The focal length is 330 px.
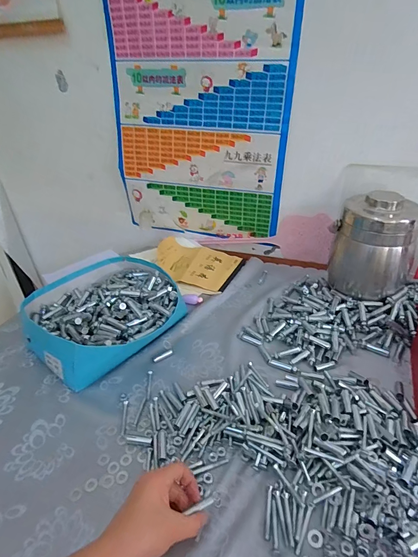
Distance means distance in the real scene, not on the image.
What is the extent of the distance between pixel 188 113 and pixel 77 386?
2.224ft

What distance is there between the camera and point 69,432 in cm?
50.2

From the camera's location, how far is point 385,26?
638mm

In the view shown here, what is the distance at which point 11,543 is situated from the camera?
1.255 feet

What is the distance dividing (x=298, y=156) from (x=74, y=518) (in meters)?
0.800

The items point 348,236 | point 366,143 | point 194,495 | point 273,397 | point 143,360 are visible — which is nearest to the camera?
point 194,495

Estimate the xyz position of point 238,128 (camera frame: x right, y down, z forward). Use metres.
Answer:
(0.070, -0.362, 0.798)

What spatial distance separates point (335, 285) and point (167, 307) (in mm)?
379

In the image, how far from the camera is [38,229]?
4.134ft

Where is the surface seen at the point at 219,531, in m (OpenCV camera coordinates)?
(0.012, 0.296, 0.386)

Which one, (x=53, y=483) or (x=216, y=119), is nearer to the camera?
(x=53, y=483)

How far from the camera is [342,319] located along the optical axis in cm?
67.0

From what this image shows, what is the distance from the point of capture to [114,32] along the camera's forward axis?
796mm

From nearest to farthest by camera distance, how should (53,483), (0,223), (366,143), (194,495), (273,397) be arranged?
(194,495), (53,483), (273,397), (366,143), (0,223)

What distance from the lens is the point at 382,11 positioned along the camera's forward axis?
0.625 metres

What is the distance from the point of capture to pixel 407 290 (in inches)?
27.18

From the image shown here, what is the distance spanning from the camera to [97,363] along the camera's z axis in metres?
0.557

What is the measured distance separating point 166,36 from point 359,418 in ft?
2.855

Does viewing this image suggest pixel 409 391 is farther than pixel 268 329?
No

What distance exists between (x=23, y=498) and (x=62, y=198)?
101.5cm

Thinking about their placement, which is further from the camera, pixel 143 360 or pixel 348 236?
pixel 348 236

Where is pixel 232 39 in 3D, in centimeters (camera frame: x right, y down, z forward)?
(5.0, -51.6, 71.1)

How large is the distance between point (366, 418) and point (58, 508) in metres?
0.430
